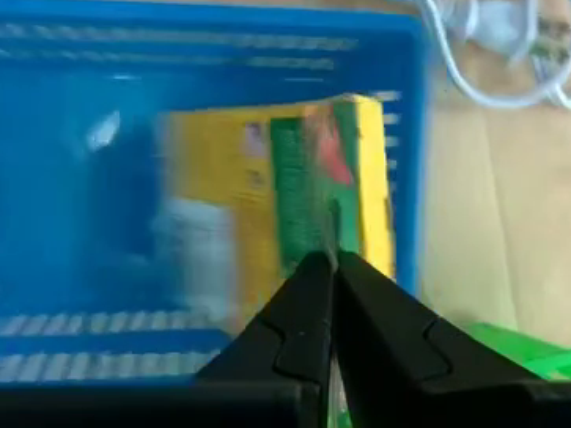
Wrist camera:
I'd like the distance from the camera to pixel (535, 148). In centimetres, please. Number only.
21.0
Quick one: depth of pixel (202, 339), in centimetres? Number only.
18.1
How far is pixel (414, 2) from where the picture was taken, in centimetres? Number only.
18.1
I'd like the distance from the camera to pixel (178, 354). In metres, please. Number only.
0.172
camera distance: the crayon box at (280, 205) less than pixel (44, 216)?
Yes.
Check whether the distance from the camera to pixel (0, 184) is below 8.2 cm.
No.
